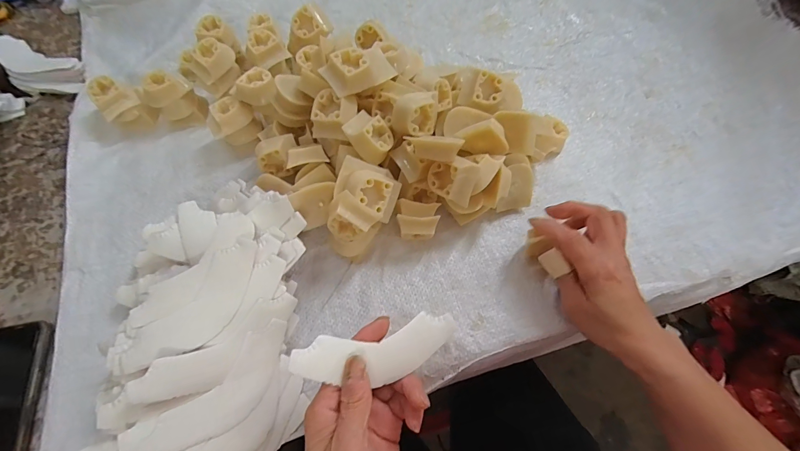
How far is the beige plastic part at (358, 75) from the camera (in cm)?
30.0
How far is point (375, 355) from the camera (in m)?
0.232
